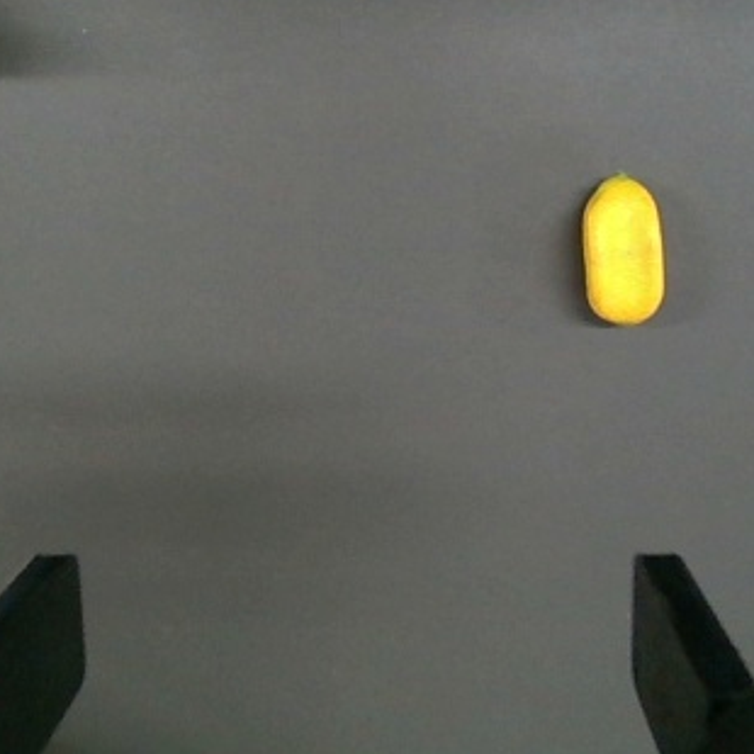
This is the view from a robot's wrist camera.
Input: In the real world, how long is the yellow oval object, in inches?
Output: 3.4 inches.
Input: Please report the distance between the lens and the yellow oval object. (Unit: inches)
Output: 20.9 inches.
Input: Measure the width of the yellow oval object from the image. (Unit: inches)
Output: 1.7 inches.
